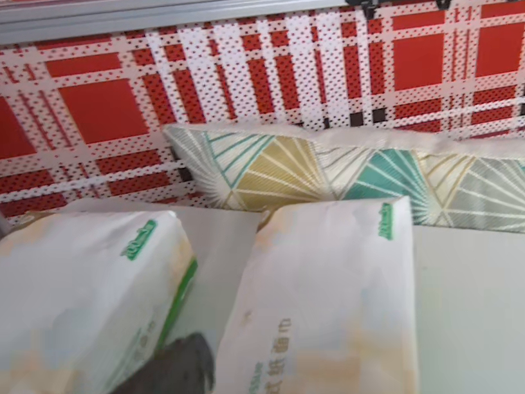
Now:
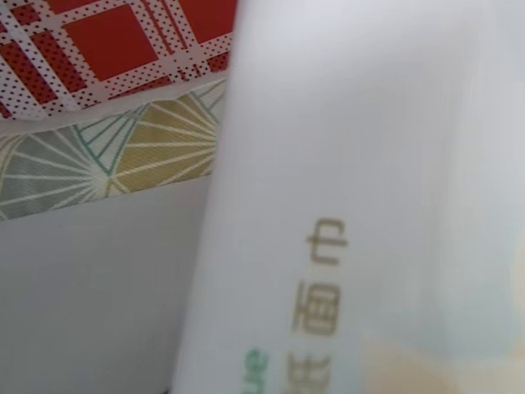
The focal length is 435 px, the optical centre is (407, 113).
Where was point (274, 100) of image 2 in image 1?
out of view
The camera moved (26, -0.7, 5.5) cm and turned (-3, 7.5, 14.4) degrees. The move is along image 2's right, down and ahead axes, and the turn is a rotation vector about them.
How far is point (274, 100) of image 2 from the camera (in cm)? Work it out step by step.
Same point in image 1: out of view, so can't triangulate
Estimated depth ≈ 7.2 cm
